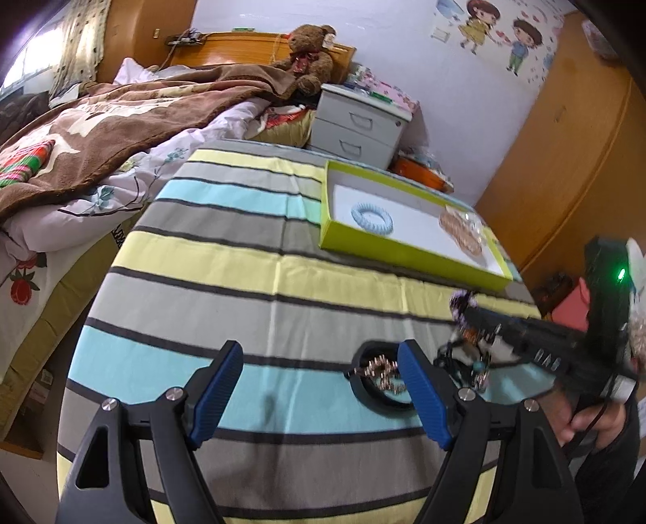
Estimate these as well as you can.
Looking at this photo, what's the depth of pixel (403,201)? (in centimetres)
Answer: 35.8
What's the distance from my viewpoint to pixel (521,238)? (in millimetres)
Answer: 725
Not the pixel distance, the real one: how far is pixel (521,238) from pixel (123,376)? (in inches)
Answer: 44.3
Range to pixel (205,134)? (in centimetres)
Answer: 48.1
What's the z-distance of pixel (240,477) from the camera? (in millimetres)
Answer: 103
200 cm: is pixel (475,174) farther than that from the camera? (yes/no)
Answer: No.
